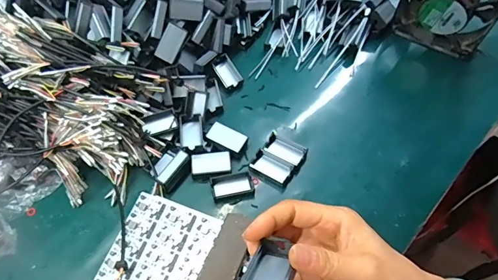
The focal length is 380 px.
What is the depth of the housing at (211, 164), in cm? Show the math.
Edge pixels: (190, 167), (231, 162)
True size ≈ 5.3 cm
Size in pixels = √((231 - 190)² + (167 - 162)²) = 41 px
Depth = focal length · true size / size in pixels = 380 · 5.3 / 41 = 49.1 cm
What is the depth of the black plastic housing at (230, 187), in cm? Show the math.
Edge pixels: (212, 191), (252, 182)
True size ≈ 5.3 cm
Size in pixels = √((252 - 212)² + (191 - 182)²) = 41 px
Depth = focal length · true size / size in pixels = 380 · 5.3 / 41 = 49.1 cm
